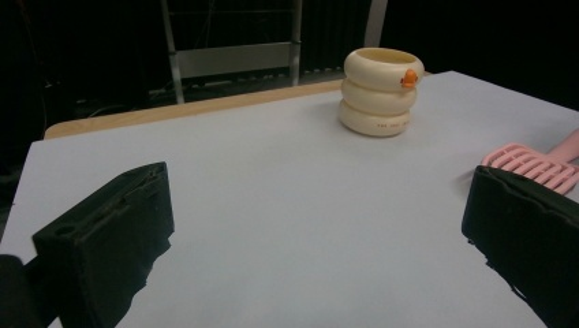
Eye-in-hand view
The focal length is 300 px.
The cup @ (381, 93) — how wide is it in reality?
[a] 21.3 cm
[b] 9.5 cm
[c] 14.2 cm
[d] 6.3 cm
b
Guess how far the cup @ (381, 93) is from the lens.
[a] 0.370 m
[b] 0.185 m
a
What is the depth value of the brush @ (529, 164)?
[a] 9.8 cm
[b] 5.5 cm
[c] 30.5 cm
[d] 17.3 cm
c
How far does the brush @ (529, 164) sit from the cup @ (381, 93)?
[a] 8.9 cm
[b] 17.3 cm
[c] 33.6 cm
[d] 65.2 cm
b
